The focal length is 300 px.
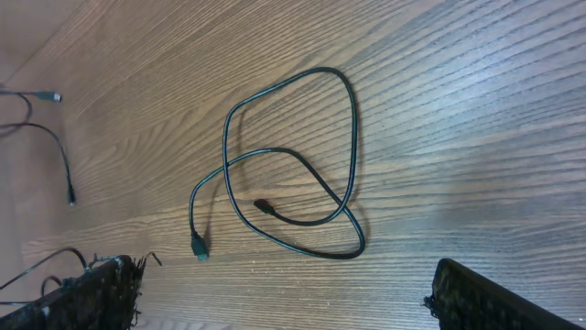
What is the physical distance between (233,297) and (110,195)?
0.29 meters

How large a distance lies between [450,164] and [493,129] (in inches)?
1.58

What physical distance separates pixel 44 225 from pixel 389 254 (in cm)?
72.3

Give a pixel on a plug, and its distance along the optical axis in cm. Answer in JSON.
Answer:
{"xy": [50, 96], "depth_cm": 58.5}

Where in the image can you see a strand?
[62,157]

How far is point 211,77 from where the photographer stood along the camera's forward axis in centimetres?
36.9

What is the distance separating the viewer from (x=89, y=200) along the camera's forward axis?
0.53m

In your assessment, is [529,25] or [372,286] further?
[372,286]

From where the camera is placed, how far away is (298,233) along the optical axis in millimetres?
319

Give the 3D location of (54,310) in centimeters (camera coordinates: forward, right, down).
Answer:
(6.1, -4.9, 3.1)

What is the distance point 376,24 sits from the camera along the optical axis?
0.27 metres

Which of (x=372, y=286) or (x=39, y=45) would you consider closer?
(x=372, y=286)

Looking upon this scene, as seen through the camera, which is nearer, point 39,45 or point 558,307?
point 558,307

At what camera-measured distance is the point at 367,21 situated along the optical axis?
0.883 ft

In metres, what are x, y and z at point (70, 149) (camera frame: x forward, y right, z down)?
(0.560, -0.419, -0.026)

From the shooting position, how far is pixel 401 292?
0.27 m

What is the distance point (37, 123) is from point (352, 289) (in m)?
0.71

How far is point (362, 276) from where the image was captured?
0.29m

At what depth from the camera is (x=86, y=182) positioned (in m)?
0.54
